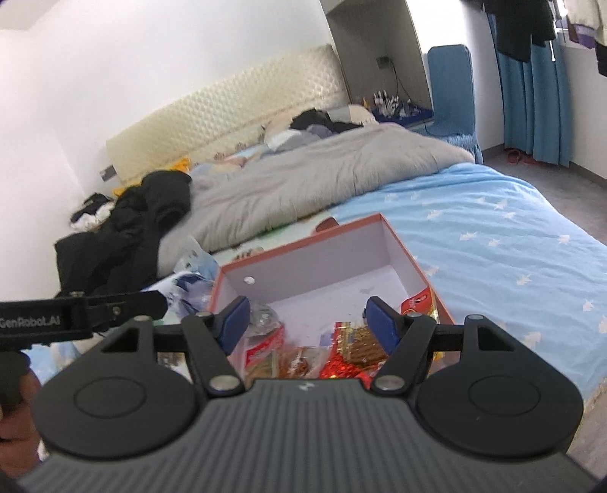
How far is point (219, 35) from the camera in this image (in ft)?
5.126

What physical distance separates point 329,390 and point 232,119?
199.2 cm

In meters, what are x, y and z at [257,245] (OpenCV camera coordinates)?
(-0.134, 0.028, 0.752)

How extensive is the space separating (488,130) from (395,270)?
1.962 metres

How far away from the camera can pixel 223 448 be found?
37mm

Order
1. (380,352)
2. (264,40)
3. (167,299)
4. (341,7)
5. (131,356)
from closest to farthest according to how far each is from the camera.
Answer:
(131,356)
(380,352)
(167,299)
(341,7)
(264,40)

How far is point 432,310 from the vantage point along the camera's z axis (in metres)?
0.271

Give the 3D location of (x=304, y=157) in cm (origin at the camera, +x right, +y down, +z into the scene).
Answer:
(-1.1, -29.3, 104.2)

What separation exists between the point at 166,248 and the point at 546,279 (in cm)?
92.7

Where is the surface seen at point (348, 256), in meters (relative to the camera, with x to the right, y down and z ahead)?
(0.075, 0.039, 0.512)

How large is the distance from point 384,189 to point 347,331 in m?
0.511

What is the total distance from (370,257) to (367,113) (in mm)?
1292

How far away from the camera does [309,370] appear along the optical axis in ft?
1.110

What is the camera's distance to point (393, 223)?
2.086 feet

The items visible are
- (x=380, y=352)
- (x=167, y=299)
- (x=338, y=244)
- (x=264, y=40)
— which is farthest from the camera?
(x=264, y=40)

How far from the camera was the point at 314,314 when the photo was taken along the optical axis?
49.0 centimetres

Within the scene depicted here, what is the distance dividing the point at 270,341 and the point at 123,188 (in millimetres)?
1949

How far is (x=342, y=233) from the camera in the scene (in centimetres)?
48.9

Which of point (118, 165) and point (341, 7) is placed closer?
point (341, 7)

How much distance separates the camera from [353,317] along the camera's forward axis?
0.457m

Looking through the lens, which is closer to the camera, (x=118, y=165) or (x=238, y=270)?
(x=238, y=270)

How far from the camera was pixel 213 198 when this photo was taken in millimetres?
898
